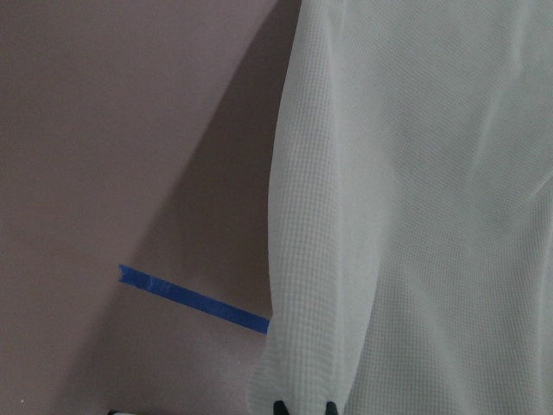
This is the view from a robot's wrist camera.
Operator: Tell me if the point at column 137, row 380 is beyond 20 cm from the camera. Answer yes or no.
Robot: yes
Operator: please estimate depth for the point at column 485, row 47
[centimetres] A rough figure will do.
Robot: about 29 cm
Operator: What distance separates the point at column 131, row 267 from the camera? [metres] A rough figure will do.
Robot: about 0.24 m
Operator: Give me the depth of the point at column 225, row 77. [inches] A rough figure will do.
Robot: about 10 in
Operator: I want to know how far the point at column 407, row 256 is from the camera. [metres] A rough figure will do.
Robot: about 0.28 m
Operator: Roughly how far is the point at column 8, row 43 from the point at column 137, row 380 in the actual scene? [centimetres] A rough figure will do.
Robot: about 21 cm
